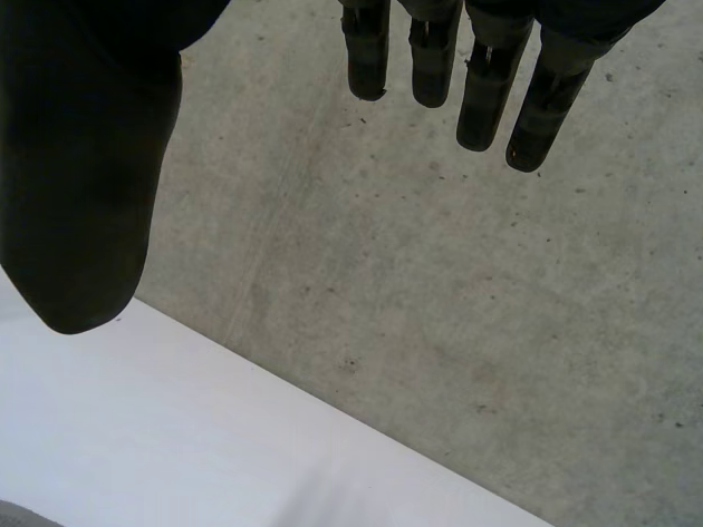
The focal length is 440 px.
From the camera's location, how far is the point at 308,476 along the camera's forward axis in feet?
1.655

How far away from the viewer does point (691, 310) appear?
577mm

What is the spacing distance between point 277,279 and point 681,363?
0.581 m

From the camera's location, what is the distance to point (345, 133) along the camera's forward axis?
2.199 feet

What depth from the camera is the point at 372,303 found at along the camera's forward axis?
677mm

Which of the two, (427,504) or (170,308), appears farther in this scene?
(170,308)

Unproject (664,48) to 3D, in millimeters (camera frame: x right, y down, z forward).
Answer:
(406, -279, 568)

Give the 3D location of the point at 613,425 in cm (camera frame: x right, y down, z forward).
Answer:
(36.2, 22.4, 61.0)

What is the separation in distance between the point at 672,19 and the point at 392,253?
1.552 feet

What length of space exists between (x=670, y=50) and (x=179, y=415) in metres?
0.768

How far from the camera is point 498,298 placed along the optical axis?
0.633 meters

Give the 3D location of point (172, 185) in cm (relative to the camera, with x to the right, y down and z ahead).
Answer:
(-30.6, -13.4, 74.5)

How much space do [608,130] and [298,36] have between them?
1.546 ft

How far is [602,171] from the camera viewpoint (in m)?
0.592

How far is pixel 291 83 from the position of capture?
0.685 m

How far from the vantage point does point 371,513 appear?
48.4cm

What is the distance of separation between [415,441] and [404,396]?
7.1 centimetres

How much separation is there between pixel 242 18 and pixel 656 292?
2.408 feet

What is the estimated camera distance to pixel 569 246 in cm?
60.7
